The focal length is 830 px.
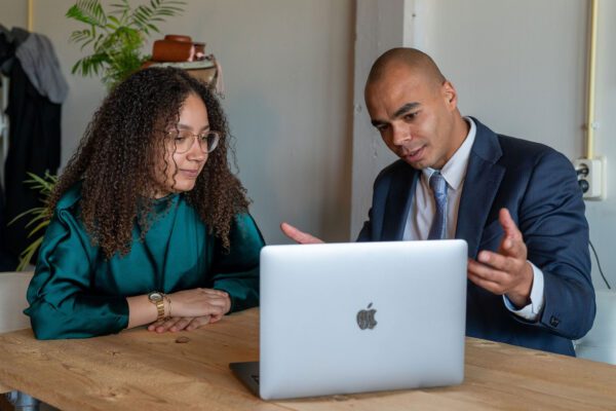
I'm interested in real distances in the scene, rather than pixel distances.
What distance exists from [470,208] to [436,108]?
29 centimetres

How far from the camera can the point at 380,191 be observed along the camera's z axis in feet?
8.29

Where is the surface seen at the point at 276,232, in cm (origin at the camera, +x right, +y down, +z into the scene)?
(-14, 12, 373)

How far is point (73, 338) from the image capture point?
1.83m

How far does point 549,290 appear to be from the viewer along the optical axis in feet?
5.87

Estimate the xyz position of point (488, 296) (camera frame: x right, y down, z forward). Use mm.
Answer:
(456, 230, 2094)

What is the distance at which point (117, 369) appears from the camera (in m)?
1.57

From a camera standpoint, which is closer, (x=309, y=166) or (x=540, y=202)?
(x=540, y=202)

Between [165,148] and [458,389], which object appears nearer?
[458,389]

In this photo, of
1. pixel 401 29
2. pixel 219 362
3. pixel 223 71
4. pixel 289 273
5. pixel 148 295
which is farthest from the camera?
pixel 223 71

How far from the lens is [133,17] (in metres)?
3.90

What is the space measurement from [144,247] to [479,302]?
0.87 metres

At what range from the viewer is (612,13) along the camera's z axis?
2.54 m

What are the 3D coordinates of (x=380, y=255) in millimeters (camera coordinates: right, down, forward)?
(118, 81, 1346)

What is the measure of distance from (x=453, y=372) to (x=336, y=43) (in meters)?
2.22

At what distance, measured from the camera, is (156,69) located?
2258 millimetres

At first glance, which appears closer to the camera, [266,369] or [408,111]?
[266,369]

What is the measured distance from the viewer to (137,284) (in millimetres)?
2082

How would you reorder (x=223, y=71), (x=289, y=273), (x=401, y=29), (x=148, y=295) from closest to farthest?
(x=289, y=273)
(x=148, y=295)
(x=401, y=29)
(x=223, y=71)

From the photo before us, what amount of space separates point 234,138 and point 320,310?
2540 mm

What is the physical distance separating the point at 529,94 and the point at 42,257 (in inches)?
65.3

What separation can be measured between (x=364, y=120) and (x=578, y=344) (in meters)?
1.32

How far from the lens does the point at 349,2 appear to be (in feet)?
11.1
